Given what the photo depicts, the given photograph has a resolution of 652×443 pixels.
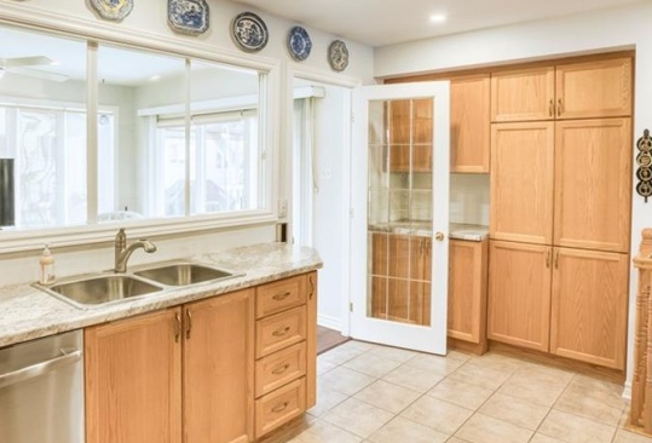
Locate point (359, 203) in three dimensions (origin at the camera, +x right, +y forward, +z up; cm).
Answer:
(27, 405, 16)

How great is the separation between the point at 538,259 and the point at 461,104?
1336 mm

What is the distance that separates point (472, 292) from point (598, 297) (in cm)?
83

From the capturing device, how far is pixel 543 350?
3.74 meters

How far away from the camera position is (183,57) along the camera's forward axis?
2.69m

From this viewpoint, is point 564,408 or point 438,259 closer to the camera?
point 564,408

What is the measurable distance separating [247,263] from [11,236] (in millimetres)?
1161

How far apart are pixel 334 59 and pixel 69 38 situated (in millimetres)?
2050

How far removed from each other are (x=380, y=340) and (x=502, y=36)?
2590mm

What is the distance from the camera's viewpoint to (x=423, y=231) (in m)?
3.91

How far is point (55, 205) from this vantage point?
2735 mm

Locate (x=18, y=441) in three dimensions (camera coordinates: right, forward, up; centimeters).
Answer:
(-105, 162, -74)

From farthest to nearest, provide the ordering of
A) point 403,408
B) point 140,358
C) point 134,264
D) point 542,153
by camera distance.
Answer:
point 542,153 → point 403,408 → point 134,264 → point 140,358

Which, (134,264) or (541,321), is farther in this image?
(541,321)

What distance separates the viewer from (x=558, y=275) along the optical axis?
3.62 metres

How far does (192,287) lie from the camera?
2109mm

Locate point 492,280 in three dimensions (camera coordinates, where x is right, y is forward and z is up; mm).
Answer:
(1299, 3894, -443)

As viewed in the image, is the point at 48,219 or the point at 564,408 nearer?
the point at 48,219

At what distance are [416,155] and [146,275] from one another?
2364mm

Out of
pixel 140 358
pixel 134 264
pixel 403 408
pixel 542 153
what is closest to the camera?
pixel 140 358

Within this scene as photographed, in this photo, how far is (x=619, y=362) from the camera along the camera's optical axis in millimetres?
3429

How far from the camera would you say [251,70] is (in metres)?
3.07

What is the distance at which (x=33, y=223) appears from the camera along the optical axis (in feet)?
7.92
